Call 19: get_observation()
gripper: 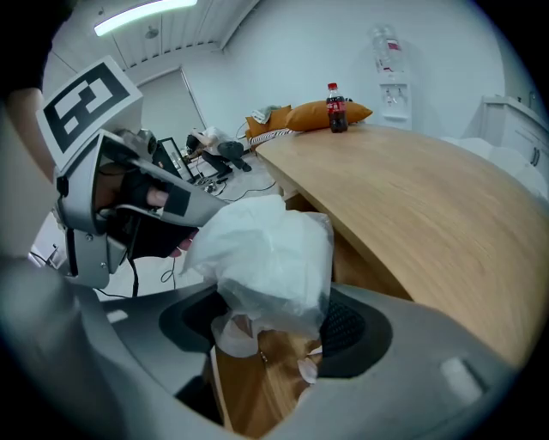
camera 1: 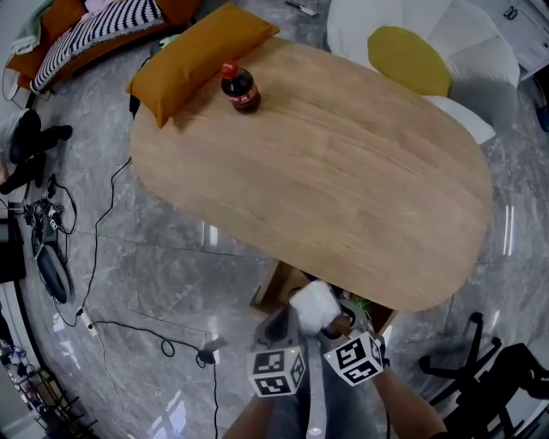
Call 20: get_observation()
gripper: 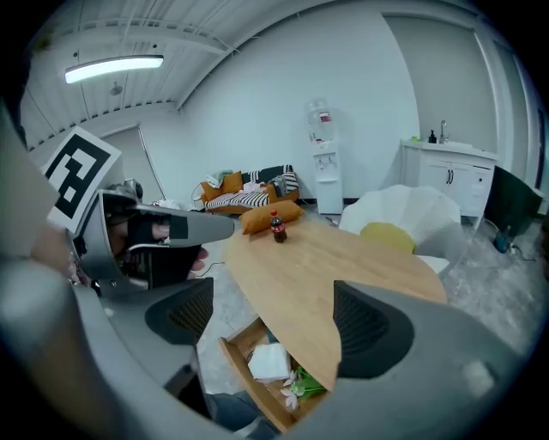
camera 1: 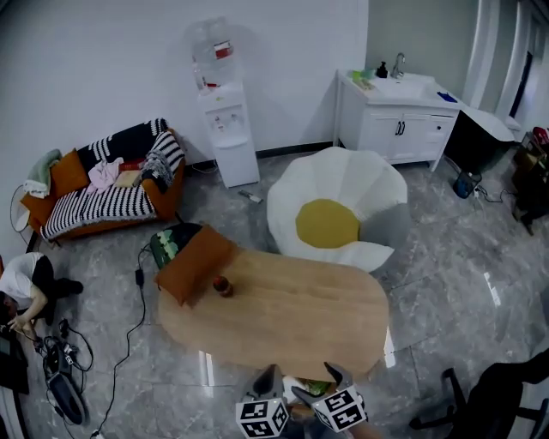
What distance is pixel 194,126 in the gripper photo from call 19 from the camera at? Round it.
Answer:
224cm
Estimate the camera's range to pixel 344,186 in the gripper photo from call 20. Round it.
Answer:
153cm
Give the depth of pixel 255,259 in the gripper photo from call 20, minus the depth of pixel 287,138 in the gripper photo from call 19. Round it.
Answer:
8cm
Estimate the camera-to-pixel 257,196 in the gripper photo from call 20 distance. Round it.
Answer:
163cm
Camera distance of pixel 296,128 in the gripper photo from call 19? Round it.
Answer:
47cm
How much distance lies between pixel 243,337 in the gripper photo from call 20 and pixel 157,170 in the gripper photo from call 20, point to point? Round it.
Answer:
323cm
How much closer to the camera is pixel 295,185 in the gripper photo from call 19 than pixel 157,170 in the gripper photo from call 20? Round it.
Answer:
194cm
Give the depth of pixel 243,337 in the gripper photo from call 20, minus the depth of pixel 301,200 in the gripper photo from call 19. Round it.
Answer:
11cm
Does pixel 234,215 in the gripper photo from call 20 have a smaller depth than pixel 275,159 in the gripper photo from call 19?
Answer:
nope
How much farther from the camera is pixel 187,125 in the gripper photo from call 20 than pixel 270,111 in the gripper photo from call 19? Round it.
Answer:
54cm
